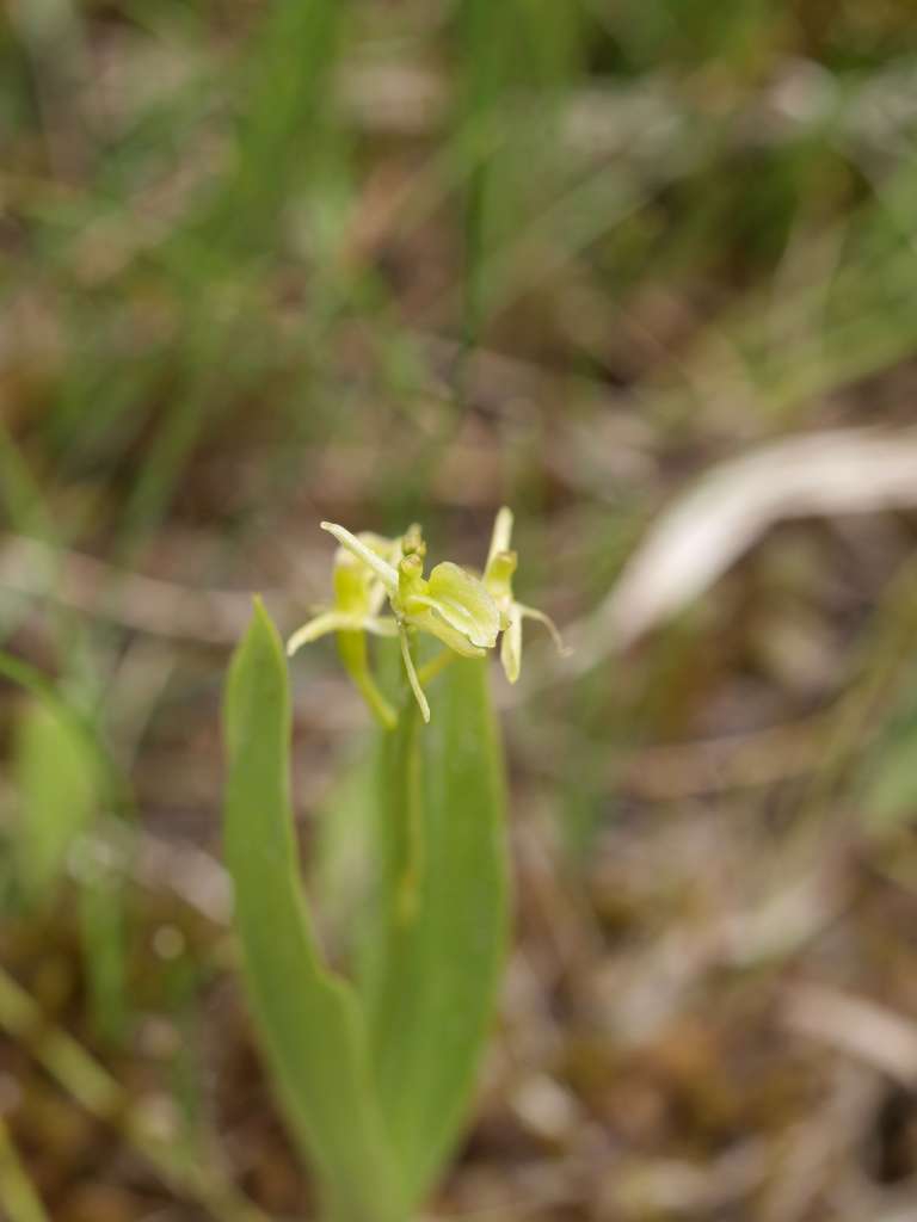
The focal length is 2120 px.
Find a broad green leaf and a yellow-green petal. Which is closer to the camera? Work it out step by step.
Broad green leaf: at (437, 915), depth ≈ 15.7 cm
Yellow-green petal: at (463, 604), depth ≈ 13.1 cm
Depths: 13.1 < 15.7
Closer: yellow-green petal
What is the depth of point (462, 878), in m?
0.154
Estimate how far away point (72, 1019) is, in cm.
19.8
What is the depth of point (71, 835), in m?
0.197
